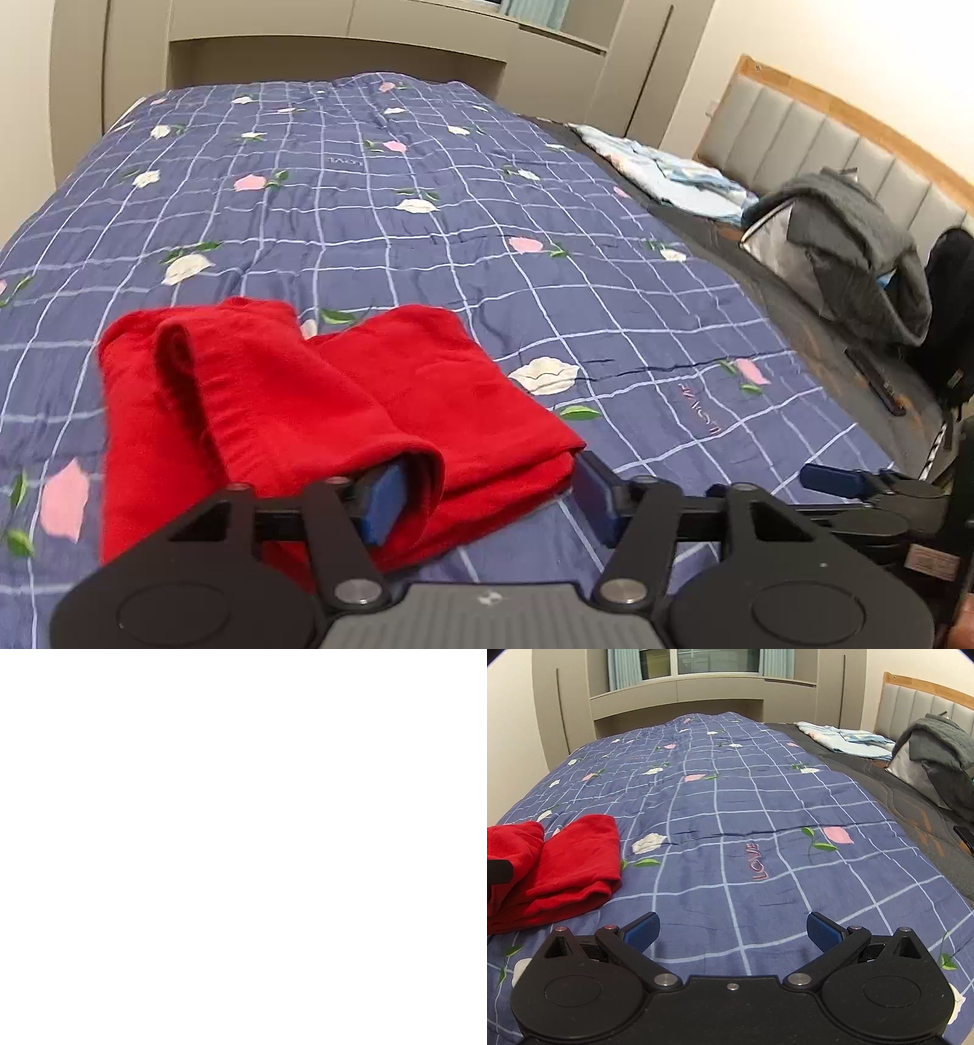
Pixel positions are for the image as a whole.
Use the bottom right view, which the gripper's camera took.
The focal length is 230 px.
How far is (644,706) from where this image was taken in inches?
51.65

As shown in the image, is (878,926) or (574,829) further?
(574,829)

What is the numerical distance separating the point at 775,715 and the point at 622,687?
4.562 ft

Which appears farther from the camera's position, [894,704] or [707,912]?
[894,704]

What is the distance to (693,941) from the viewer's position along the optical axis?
0.542ft

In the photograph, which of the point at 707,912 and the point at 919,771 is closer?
the point at 707,912

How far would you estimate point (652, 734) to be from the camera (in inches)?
35.20

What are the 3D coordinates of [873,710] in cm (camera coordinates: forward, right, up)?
(142.3, 124.0, 132.6)

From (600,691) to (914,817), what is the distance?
87.49 inches

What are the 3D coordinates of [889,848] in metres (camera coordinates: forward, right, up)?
(0.253, 0.207, 0.014)

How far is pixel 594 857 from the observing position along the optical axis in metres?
0.232

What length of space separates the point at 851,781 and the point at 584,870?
1.519 feet

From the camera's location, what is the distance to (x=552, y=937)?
0.066 metres

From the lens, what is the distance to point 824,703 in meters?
1.498

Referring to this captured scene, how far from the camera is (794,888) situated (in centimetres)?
20.9

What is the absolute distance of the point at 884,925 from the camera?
6.52 inches

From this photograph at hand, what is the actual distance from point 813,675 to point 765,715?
0.621 meters

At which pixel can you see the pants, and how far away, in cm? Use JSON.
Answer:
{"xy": [563, 859], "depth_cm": 22.8}
